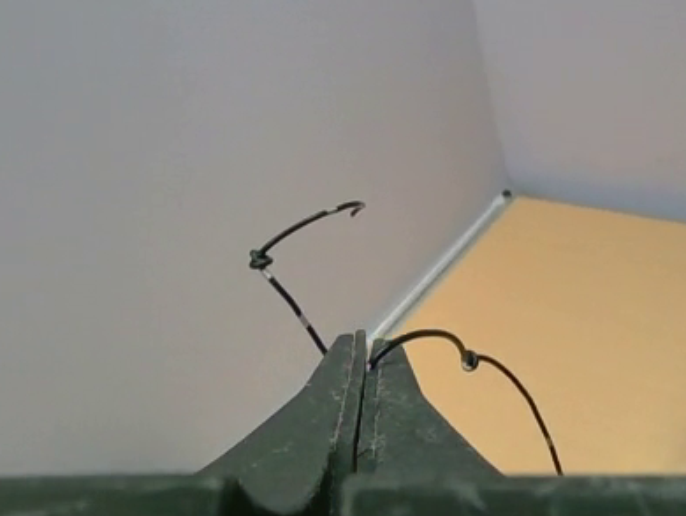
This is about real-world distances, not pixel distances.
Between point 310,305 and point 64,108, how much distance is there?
0.38 metres

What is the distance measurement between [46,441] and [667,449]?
611 mm

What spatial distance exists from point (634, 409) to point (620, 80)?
0.44 metres

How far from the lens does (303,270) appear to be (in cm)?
85.3

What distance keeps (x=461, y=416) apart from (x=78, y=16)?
56.9 centimetres

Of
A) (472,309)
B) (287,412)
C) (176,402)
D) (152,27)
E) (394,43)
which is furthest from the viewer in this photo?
(472,309)

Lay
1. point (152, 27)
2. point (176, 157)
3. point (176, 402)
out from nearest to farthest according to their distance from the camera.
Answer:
point (152, 27) < point (176, 157) < point (176, 402)

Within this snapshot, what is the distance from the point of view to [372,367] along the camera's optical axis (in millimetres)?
121

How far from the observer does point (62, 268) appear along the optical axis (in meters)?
0.64

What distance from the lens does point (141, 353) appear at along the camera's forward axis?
0.71 metres

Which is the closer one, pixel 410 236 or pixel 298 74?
pixel 298 74

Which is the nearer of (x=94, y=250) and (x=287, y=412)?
(x=287, y=412)

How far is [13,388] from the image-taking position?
0.63m

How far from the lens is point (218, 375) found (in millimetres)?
792

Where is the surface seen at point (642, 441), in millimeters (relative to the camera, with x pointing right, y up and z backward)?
(315, -192, -694)

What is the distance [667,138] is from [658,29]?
151mm

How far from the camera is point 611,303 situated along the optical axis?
863mm

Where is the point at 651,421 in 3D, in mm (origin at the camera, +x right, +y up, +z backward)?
(331, -175, -707)

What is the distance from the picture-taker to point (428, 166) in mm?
985

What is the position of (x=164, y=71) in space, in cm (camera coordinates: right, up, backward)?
(-16.7, 17.5, -66.6)

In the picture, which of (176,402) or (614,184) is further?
(614,184)

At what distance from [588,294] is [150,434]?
0.56 m

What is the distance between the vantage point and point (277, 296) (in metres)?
0.83
